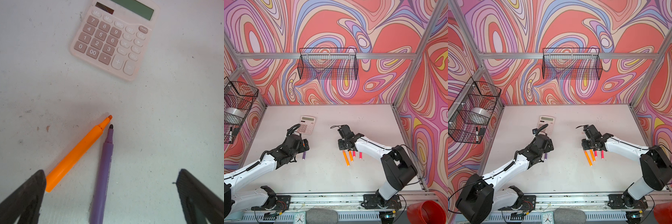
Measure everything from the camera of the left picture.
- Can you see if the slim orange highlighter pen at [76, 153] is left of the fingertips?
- Yes
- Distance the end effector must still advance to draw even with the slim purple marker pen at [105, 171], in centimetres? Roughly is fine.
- 6 centimetres
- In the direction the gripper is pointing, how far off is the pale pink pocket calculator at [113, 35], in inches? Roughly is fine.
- 8 inches
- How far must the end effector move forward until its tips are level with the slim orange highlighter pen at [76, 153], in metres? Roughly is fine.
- 0.07 metres
